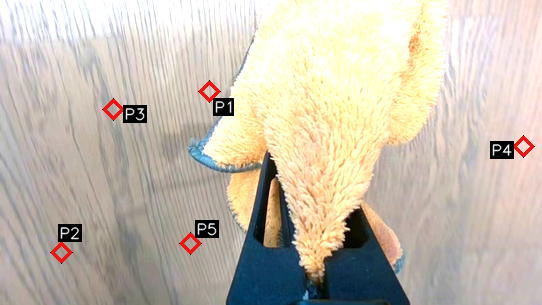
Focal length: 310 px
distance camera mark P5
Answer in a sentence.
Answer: The distance from the camera to mark P5 comes out to 13.6 inches.
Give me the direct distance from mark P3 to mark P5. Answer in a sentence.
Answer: The actual distance between mark P3 and mark P5 is close to 6.5 inches.
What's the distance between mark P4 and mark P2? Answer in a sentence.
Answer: The straight-line distance between mark P4 and mark P2 is 20.6 inches.
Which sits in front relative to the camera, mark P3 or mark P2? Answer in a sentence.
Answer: In this photo, of mark P3 and mark P2, the one closer to the camera is mark P3.
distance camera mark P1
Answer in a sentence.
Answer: From the look of it, mark P1 is 11.5 inches from the camera.
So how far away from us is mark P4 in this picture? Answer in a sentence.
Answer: Looking through the camera, mark P4 is about 12.6 inches away.
